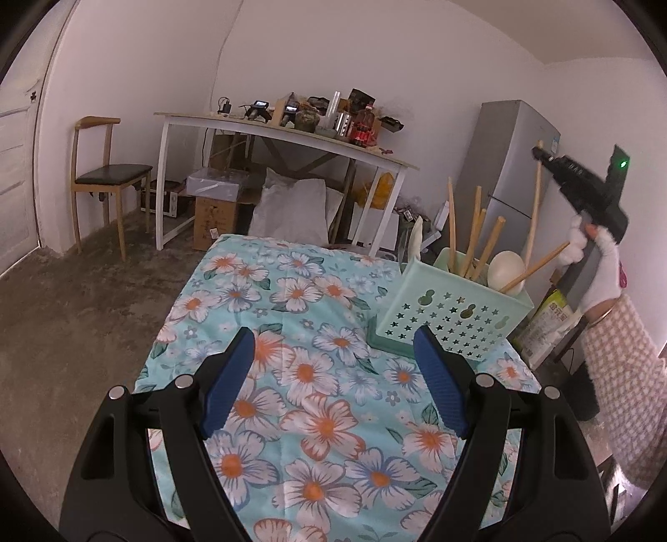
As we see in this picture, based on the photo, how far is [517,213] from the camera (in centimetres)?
172.4

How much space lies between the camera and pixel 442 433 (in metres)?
0.211

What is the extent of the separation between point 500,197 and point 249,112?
1.892 meters

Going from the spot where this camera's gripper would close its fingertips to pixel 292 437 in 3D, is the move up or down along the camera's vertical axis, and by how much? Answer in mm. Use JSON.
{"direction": "down", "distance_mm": 109}

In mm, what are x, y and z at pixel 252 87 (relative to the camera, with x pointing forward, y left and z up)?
(1817, 748, 1609)

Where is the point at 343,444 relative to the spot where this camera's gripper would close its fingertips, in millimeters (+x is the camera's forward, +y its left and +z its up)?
(54, -7, -122)

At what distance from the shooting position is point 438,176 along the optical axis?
7.171 feet

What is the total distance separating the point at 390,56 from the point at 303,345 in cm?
247.6

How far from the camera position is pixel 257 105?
126.2cm

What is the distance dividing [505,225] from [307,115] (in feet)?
5.687

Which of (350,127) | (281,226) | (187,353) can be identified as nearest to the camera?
(187,353)

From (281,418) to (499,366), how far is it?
1.141 feet

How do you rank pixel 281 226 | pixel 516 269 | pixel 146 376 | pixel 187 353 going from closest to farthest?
1. pixel 146 376
2. pixel 187 353
3. pixel 516 269
4. pixel 281 226

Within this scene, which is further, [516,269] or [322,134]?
[322,134]

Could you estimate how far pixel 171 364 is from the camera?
8.06 inches

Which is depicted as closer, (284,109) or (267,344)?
(267,344)

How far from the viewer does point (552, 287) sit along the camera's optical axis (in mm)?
1270

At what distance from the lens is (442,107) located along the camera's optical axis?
1890mm

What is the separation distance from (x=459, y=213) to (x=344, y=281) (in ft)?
6.706

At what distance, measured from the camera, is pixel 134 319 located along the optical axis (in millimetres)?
735

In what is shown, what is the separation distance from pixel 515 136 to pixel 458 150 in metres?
0.684

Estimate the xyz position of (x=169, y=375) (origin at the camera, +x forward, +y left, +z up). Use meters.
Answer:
(0.192, 0.159, -0.105)

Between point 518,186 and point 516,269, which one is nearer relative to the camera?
point 516,269

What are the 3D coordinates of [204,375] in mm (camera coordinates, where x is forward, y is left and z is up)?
(74, 45, -38)

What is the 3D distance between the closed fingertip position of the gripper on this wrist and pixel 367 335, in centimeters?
21.9

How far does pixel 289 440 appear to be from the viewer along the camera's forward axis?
17.5 centimetres

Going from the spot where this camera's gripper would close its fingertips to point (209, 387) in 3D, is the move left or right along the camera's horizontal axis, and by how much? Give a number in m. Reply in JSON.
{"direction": "left", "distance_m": 0.040}
